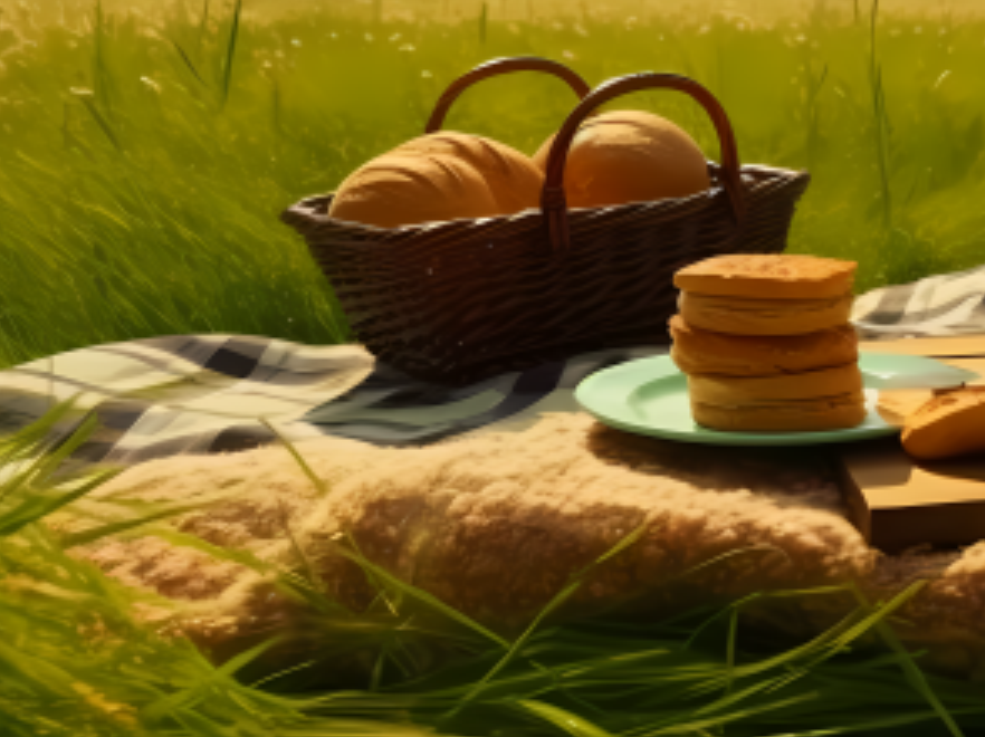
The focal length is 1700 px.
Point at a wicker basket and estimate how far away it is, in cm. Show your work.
Location: (541, 252)
Endpoints: (346, 306), (802, 185)
Apparent size = sqrt((802 - 346)^2 + (306 - 185)^2) = 472 px
Actual size ≈ 40.0 cm
Depth = focal length * actual size / apparent size = 1700 * 40.0 / 472 = 144.1 cm
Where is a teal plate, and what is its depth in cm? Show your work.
Location: (671, 420)
Endpoints: (581, 407), (973, 376)
Apparent size = sqrt((973 - 581)^2 + (407 - 376)^2) = 393 px
Actual size ≈ 25.0 cm
Depth = focal length * actual size / apparent size = 1700 * 25.0 / 393 = 108.1 cm
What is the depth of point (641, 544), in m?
0.840
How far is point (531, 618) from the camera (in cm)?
85.6
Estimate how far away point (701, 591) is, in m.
0.842
